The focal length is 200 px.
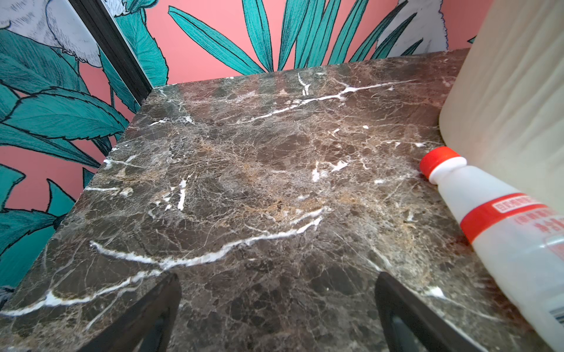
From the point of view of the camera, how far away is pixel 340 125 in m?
0.26

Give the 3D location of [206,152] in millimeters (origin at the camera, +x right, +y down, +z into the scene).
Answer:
(-92, -23, 257)

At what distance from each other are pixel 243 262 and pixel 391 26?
1.448 feet

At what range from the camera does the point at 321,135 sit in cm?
25.5

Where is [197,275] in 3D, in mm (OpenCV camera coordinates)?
(-66, 81, 165)

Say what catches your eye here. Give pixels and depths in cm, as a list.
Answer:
- marble tabletop (244, 182): 22.1 cm
- red-capped white bottle (500, 243): 12.4 cm
- bin (503, 106): 15.5 cm

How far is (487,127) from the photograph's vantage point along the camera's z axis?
0.17 m

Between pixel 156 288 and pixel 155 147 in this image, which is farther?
pixel 155 147

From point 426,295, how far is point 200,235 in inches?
7.32

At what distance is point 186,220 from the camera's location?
19.6 cm

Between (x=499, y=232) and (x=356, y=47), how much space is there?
0.37 m

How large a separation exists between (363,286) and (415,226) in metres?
0.07

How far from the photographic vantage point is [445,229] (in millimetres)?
166

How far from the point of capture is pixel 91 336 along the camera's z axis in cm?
14.3

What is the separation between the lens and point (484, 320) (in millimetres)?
129

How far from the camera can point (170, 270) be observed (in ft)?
0.56

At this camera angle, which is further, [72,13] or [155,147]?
[72,13]

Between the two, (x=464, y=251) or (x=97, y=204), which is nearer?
(x=464, y=251)
